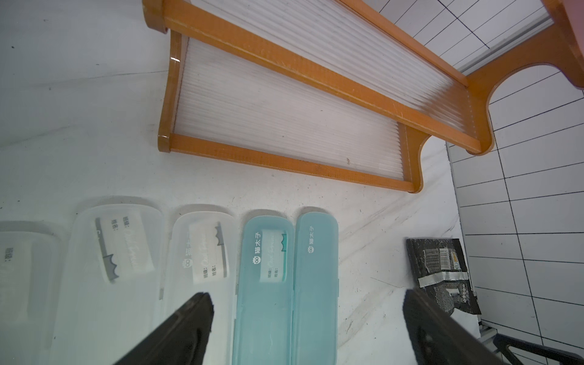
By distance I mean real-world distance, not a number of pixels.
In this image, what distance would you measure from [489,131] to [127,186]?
54.5cm

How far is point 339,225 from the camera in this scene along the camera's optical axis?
374 millimetres

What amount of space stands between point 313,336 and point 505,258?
1.808 feet

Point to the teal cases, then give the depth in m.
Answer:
[315,284], 0.314 m

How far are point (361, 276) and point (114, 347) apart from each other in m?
0.346

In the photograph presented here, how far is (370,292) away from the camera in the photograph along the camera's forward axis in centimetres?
37.8

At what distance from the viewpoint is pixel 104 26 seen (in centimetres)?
25.2

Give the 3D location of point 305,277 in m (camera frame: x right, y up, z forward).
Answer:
(0.010, -0.134, 0.308)

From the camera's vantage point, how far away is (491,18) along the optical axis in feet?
1.693

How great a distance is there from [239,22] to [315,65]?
0.244 ft

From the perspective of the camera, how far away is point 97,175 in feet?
0.732

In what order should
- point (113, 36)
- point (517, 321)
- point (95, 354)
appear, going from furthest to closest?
point (517, 321) > point (113, 36) > point (95, 354)

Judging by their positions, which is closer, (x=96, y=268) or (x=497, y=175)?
(x=96, y=268)

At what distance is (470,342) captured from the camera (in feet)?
0.225

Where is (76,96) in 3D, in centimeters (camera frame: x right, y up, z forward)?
(-24.8, 9.0, 22.7)

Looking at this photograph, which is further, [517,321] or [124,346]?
[517,321]

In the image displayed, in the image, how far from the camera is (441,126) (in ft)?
0.969

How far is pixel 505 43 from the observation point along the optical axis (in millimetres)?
560
